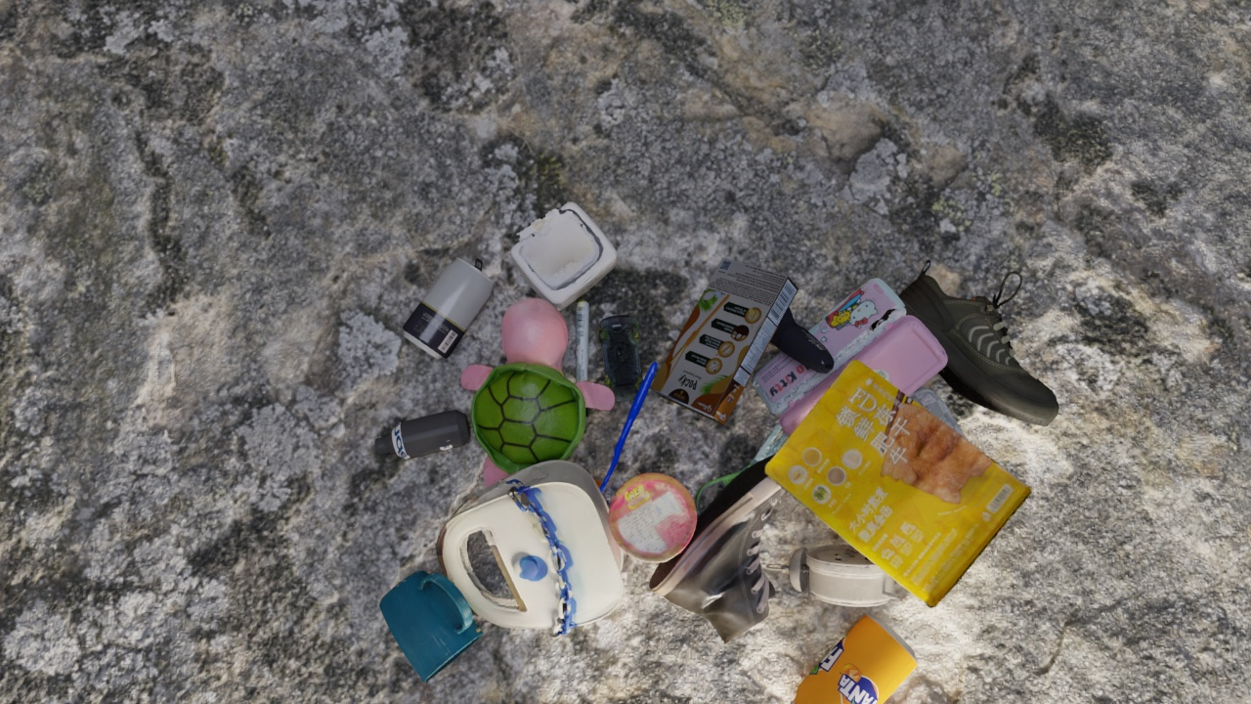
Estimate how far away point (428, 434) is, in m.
1.044
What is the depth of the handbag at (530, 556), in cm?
101.2
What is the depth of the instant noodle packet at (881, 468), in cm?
96.3
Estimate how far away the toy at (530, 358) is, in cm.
105.8
